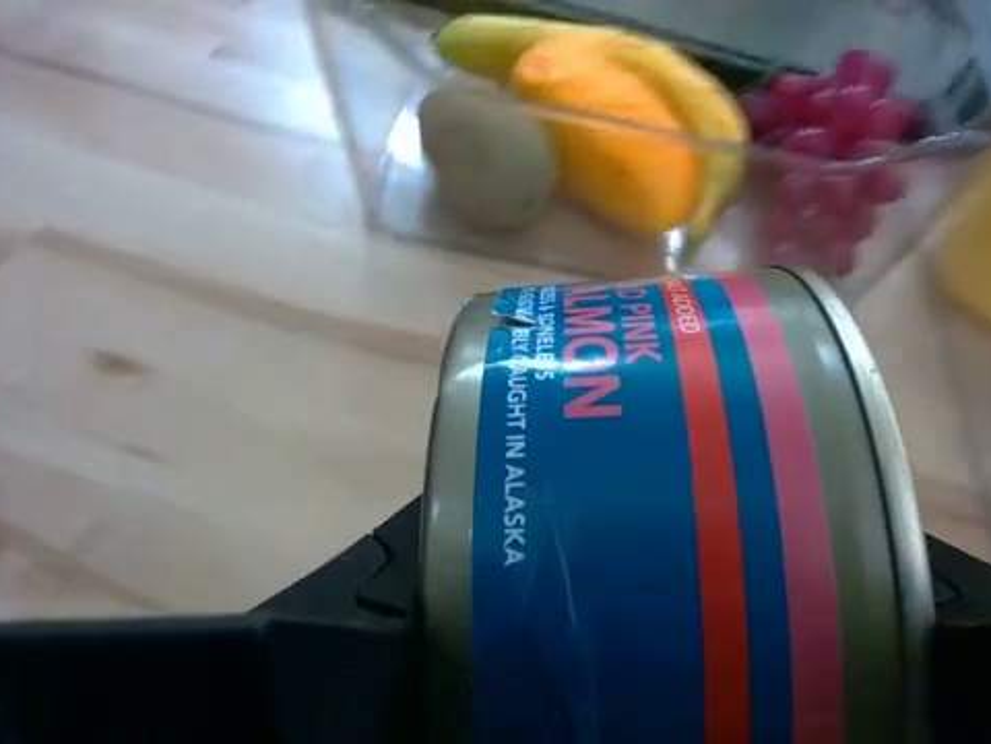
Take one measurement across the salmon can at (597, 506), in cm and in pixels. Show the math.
Physical size: about 5.0 cm
Edge pixels: (424, 506), (915, 506)
Size in pixels = 915 - 424 = 491 px
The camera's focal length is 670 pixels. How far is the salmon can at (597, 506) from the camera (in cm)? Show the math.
Distance from the camera = focal length * physical size / size in pixels = 670 * 5.0 / 491 = 6.8 cm
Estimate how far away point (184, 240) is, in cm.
27.9
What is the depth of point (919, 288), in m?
0.312
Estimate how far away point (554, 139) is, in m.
0.277
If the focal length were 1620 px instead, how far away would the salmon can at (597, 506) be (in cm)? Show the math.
Distance from the camera = focal length * physical size / size in pixels = 1620 * 5.0 / 491 = 16.5 cm
